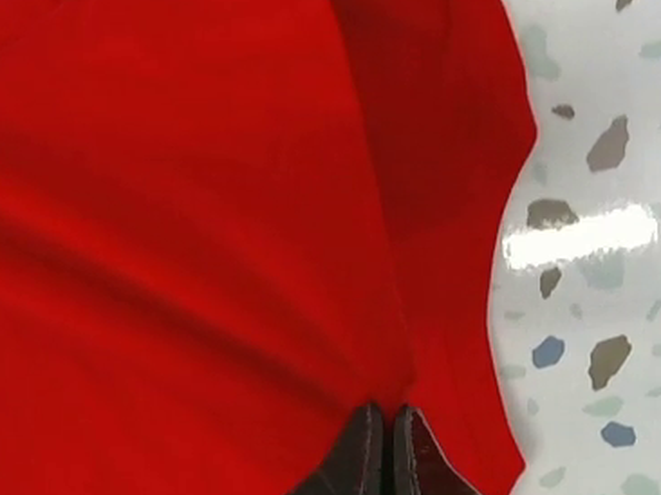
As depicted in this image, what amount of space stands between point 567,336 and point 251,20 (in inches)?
6.81

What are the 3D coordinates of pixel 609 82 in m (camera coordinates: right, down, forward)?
(0.103, -0.061, 0.261)

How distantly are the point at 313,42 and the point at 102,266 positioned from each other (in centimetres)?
12.0

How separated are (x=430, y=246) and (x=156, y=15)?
0.13m

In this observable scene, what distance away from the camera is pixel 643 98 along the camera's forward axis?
26.1 centimetres

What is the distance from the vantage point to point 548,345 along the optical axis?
0.955ft

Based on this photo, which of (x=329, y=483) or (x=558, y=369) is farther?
(x=558, y=369)

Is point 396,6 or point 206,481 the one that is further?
point 206,481

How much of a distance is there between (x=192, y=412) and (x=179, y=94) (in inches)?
5.32

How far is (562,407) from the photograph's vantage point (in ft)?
0.97

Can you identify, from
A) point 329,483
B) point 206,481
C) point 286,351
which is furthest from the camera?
point 206,481

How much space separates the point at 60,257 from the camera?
295mm

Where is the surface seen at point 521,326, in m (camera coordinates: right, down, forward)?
(0.080, 0.033, 0.291)

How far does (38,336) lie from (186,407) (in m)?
0.07

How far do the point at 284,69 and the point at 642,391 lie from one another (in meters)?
0.20

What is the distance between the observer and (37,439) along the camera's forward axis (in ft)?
1.11

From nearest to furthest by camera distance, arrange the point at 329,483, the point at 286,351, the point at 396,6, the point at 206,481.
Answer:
the point at 329,483, the point at 396,6, the point at 286,351, the point at 206,481

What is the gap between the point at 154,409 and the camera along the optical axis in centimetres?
31.9

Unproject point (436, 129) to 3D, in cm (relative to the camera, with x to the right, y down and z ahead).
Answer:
(4.0, -4.4, 27.1)

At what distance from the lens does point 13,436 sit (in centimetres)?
34.0

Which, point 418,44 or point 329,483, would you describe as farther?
point 418,44

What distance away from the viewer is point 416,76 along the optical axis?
0.27 meters

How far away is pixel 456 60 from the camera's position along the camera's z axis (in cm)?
26.4
